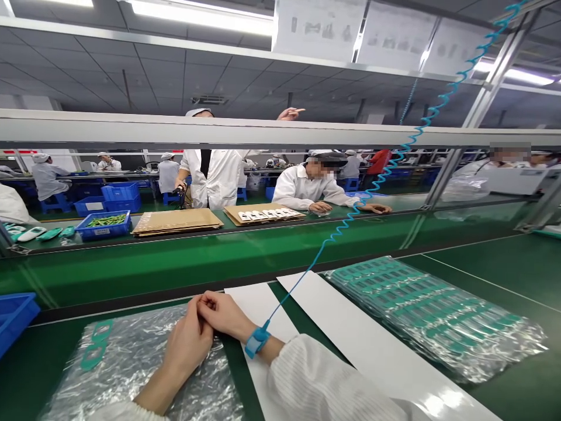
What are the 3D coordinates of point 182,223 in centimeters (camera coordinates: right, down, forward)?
(-46.2, 8.7, 79.0)

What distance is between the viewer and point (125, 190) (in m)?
2.52

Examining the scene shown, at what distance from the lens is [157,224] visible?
736 millimetres

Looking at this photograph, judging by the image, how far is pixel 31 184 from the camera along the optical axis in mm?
2697

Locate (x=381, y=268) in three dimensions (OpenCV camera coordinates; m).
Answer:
(0.257, 0.208, 0.590)

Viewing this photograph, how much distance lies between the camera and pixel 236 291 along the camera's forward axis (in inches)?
26.82

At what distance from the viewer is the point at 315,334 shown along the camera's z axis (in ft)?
1.26

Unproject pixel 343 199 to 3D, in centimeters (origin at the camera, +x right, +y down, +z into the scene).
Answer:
(39.9, -9.6, 139.1)

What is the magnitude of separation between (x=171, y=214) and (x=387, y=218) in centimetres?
130.9

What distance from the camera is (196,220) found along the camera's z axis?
2.773ft

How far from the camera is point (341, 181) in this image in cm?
543.3

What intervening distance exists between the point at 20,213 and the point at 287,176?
161.4 centimetres

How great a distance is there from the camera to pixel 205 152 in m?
1.19

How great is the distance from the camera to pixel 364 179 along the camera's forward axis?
655.3 centimetres

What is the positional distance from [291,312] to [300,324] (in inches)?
1.18
